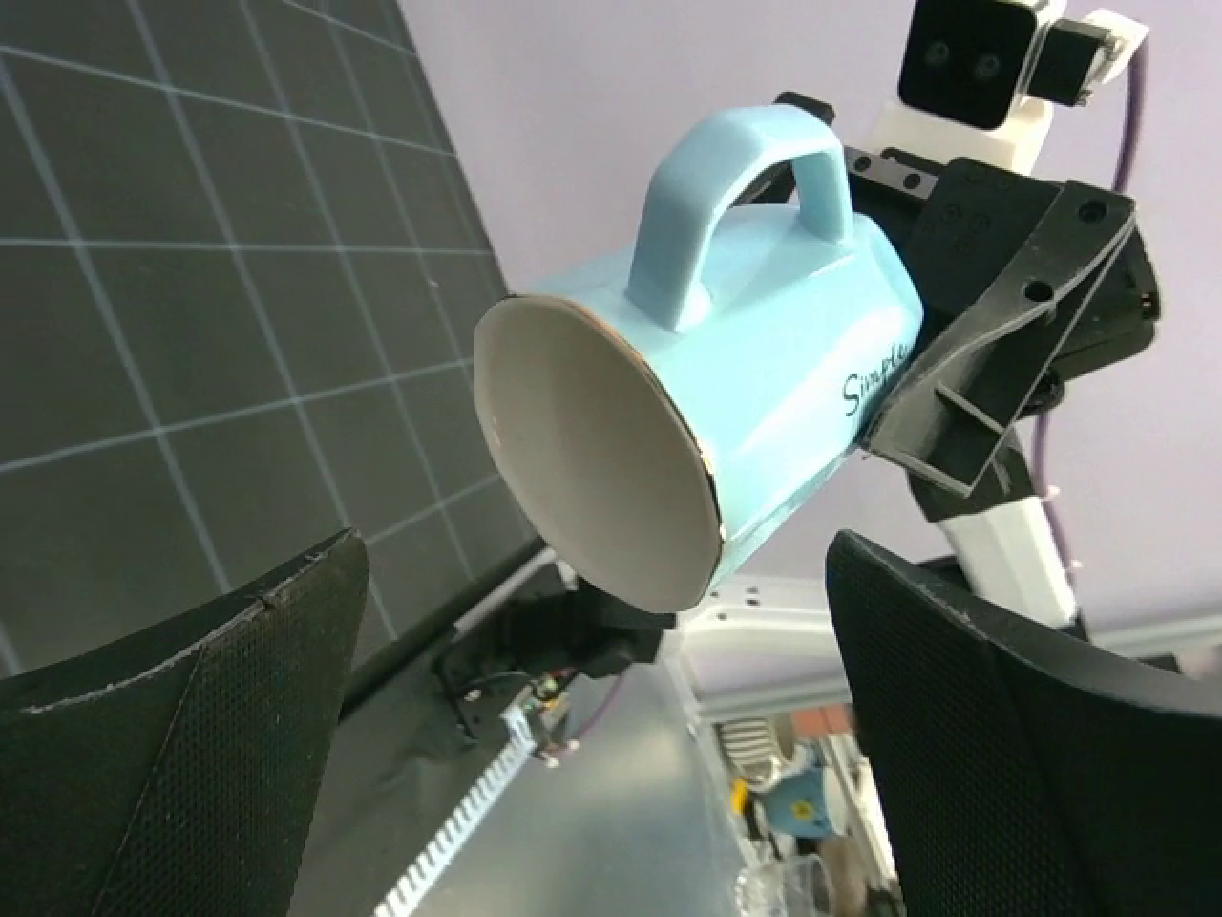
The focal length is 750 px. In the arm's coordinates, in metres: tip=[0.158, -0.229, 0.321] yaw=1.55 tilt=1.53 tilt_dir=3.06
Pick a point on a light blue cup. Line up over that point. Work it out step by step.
Light blue cup: at (676, 386)
Where the gripper would land: left of the picture
Error right in the picture ~ -0.011 m (measured in the arm's xy plane; from this camera angle, the point appears right of the landing spot)
Error up in the picture ~ 0.024 m
Picture right, in the arm's axes = (cos(yaw), sin(yaw)) = (cos(1.55), sin(1.55)) = (0.021, 1.000)
Picture up, in the arm's axes = (-sin(yaw), cos(yaw)) = (-1.000, 0.021)
Move = error right * picture right + error up * picture up = -0.011 * (0.021, 1.000) + 0.024 * (-1.000, 0.021) = (-0.024, -0.010) m
Target = tip + move = (0.158, -0.229) + (-0.024, -0.010) = (0.134, -0.239) m
Length of the move = sqrt((-0.024)**2 + (-0.010)**2) = 0.026 m
Lined up before the move (within 0.02 m)? 0.026 >= 0.02, so no
